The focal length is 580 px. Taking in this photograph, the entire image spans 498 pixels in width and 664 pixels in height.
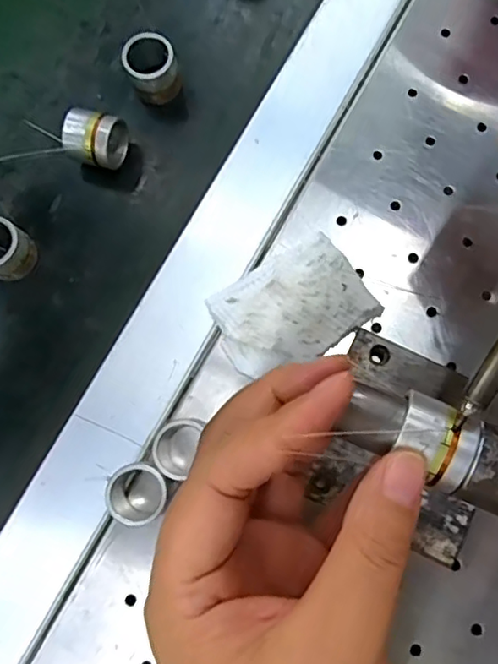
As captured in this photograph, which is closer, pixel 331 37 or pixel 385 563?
pixel 385 563

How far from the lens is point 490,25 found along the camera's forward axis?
29.3 centimetres

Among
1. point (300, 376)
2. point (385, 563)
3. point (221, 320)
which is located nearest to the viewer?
point (385, 563)

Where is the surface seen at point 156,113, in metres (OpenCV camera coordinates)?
(-0.047, -0.114, 0.308)

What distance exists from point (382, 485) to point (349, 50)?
0.238 meters

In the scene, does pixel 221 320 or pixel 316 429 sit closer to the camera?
pixel 316 429

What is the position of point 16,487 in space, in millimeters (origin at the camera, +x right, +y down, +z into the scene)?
(-106, 72, 277)

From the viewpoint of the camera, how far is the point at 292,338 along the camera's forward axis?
262 millimetres

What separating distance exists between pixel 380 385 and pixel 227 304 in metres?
0.079

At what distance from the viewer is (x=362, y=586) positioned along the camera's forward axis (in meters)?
0.149

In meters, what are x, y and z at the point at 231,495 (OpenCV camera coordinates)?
(-0.004, 0.046, 0.162)

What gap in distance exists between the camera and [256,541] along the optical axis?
0.194 metres

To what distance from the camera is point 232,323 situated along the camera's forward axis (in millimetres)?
269

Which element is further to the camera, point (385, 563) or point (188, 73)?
point (188, 73)

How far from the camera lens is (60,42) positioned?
0.320 metres

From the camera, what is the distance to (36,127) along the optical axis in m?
0.311

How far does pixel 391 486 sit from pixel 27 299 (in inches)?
8.22

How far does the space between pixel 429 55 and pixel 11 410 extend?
0.276 m

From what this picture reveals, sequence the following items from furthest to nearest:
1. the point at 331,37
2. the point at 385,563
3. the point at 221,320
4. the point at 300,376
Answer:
the point at 331,37 > the point at 221,320 > the point at 300,376 > the point at 385,563

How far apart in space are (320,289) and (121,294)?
0.097 m

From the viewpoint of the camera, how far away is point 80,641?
259 millimetres

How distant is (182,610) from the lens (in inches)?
6.29

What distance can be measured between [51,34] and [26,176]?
0.271ft
